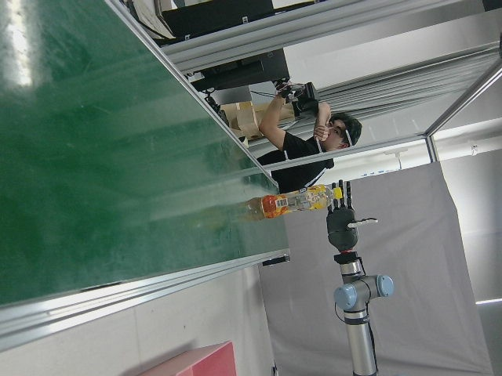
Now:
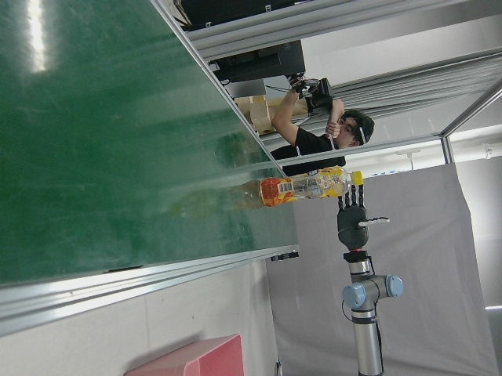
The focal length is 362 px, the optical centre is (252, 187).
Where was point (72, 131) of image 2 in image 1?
[45, 151]
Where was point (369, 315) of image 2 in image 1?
[361, 315]
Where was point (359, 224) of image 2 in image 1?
[348, 225]
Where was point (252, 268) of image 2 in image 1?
[244, 273]
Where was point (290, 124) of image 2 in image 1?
[277, 128]
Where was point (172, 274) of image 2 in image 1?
[156, 287]
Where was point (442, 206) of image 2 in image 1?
[429, 204]
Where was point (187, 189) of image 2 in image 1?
[169, 200]
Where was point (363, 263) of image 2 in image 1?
[354, 264]
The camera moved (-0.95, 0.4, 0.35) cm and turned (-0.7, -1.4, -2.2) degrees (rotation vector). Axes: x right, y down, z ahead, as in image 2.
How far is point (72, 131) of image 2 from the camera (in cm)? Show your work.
In image 1: (45, 151)
Lens distortion: small
Without the rotation = (45, 151) rotated by (0.7, 1.4, 2.2) degrees = (58, 139)
Parallax in x = 58 − 72 = -14 px
Pixels from centre = 58 − 252 = -194 px
Depth = (focal length × move right − pixels from centre × move ahead) ÷ parallax = (362 × (-0.95) − (-194) × 0.35) ÷ (-14) = (-343.9 − (-67.9)) ÷ (-14) = -276 ÷ (-14) = 19.7 cm
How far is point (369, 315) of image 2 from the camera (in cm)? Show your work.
In image 1: (361, 315)
Lens distortion: small
Without the rotation = (361, 315) rotated by (0.7, 1.4, 2.2) degrees = (365, 315)
Parallax in x = 365 − 369 = -4 px, too small to triangulate
Depth by eye ≈ 117.4 cm
